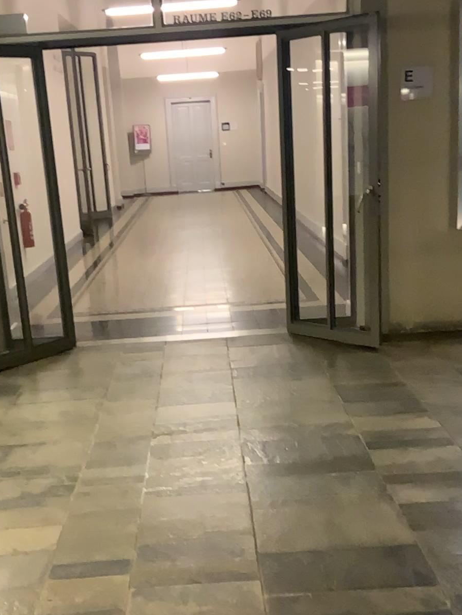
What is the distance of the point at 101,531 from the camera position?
3.21 m

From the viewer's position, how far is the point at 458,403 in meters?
4.47

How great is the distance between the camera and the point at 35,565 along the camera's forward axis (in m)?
2.97

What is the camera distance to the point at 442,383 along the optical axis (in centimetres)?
479

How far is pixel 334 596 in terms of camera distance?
267 centimetres

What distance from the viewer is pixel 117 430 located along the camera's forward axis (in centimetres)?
434

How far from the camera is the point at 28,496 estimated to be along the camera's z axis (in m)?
3.58

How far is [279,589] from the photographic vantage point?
2.74 m

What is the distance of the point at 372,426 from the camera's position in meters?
4.19

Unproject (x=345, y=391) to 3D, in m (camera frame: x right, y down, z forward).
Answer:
(0.66, 0.49, 4.73)

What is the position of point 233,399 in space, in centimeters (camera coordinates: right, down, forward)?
(1, 53, 470)
